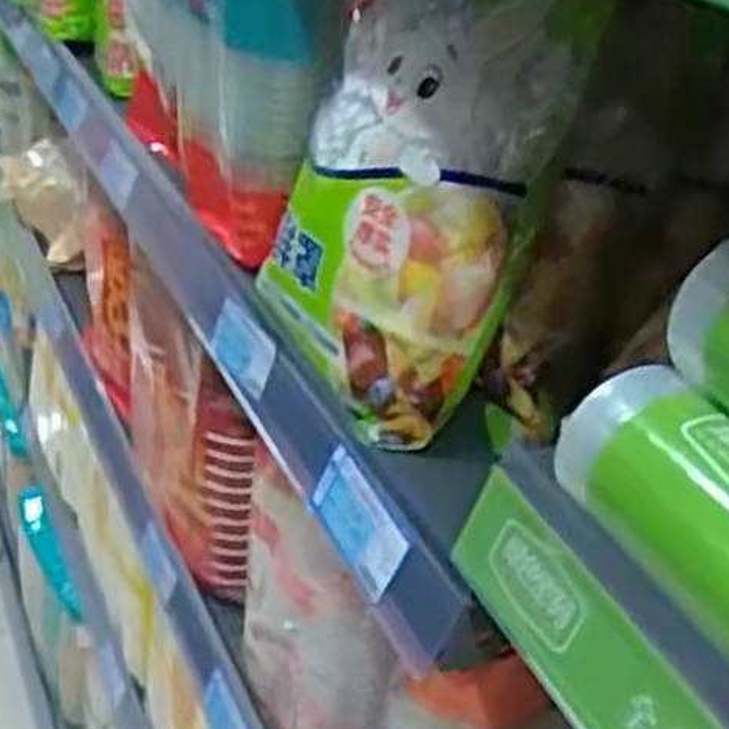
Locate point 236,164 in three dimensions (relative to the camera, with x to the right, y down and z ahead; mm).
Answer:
(-79, -123, 701)

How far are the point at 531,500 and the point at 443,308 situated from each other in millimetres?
148

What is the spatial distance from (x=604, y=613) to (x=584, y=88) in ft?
0.789

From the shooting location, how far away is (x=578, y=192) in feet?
1.734

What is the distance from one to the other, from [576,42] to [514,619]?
0.810 feet

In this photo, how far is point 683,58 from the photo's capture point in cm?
49.9

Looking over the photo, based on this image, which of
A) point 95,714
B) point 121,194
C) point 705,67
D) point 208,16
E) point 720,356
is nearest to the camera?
point 720,356

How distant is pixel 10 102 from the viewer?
61.35 inches

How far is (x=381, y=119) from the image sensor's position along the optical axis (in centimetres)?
52.7

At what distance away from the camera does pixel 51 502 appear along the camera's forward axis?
154.8cm

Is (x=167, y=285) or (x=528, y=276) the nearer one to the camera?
(x=528, y=276)

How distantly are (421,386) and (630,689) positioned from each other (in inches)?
8.51

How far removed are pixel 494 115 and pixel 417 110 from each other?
37mm

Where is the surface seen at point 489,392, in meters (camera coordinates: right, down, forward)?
(0.064, 0.014, 0.577)

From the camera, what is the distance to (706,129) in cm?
52.4

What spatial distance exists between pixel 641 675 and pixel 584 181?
253 millimetres

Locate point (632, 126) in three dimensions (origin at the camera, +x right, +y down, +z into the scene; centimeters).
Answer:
(12.2, -10.9, 51.5)

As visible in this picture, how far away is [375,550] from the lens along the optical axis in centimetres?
51.5

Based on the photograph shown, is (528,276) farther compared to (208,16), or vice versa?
(208,16)

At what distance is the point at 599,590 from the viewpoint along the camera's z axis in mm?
366

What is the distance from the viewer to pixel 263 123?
67.2 centimetres

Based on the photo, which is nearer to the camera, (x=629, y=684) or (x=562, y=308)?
(x=629, y=684)

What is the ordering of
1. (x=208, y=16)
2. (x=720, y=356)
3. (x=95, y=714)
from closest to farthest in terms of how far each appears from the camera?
(x=720, y=356), (x=208, y=16), (x=95, y=714)
